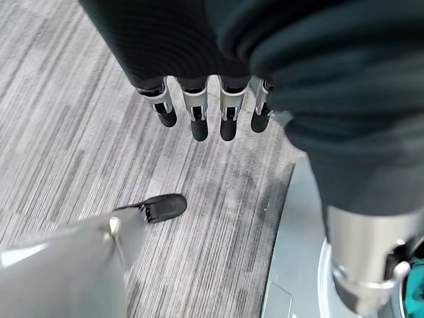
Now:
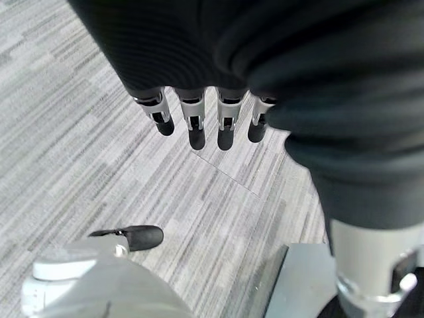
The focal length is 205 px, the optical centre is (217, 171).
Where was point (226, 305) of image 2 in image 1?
[236, 229]
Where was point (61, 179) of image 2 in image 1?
[22, 133]
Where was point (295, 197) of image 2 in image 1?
hidden
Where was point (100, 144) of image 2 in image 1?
[53, 84]
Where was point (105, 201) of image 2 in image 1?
[80, 149]
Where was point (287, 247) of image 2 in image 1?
[293, 164]
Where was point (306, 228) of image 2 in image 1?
hidden
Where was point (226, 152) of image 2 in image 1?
hidden
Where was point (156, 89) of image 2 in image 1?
on the gripper
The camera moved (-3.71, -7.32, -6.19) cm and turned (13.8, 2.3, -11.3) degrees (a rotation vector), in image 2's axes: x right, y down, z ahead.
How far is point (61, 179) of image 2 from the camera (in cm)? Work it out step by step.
In image 1: (22, 133)
Lens distortion: small
Without the rotation = (22, 133) rotated by (-13.8, -2.3, 11.3) degrees = (20, 144)
Shift in x = 20 - 61 = -41 px
Pixels from centre = 20 - 217 = -197 px
Depth = (focal length * move right - pixels from centre * move ahead) / shift = (205 * (-3.71) - (-197) * (-6.19)) / (-41) = (-760.55 - 1219.43) / (-41) = -1979.98 / (-41) = 48.3 cm
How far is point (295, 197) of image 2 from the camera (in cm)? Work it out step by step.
In image 1: hidden, so can't triangulate
Depth ≈ 71.8 cm
